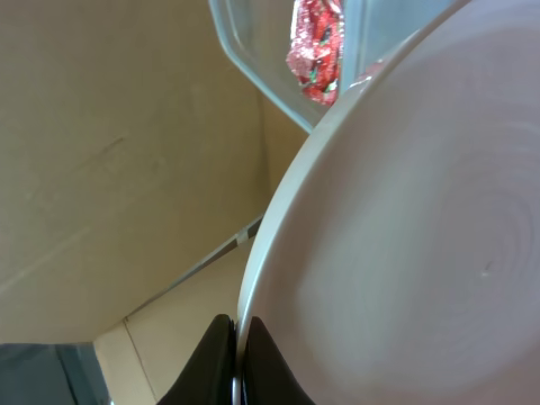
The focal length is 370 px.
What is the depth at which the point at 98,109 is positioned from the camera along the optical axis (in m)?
0.484

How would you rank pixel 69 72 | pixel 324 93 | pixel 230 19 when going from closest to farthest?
pixel 324 93 < pixel 230 19 < pixel 69 72

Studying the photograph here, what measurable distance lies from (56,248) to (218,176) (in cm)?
36.6

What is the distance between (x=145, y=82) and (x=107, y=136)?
0.102 meters

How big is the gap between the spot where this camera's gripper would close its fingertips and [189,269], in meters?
1.120

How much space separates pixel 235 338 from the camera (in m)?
0.084

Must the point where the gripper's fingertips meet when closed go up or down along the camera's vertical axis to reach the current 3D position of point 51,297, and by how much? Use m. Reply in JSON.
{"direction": "down", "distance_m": 0.174}

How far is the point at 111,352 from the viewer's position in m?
1.152

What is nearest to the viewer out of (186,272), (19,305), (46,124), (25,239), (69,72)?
(69,72)

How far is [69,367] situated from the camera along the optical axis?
2.329 m

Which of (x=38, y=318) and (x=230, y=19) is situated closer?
(x=230, y=19)

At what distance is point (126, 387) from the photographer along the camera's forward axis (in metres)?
1.126

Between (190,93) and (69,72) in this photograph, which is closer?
(69,72)

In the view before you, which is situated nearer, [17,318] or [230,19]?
[230,19]

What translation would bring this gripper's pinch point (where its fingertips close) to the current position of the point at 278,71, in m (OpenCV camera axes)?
(0.016, -0.157, 0.247)

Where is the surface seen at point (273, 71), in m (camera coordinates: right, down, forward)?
(0.003, -0.123, 0.343)

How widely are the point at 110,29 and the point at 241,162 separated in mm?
464

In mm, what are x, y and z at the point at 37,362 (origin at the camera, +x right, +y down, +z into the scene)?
(-1466, 1015, 2168)

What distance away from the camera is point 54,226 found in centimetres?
59.5

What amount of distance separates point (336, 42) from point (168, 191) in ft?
1.793

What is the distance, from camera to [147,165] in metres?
0.643

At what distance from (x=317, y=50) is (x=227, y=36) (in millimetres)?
108

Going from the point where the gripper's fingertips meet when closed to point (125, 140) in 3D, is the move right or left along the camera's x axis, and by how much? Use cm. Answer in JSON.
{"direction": "left", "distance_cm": 22.0}

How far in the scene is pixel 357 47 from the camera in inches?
8.18

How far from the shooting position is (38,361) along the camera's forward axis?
7.137 feet

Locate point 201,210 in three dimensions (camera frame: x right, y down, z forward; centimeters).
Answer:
(-17.2, 2.1, 90.8)

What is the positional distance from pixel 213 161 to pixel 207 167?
17mm
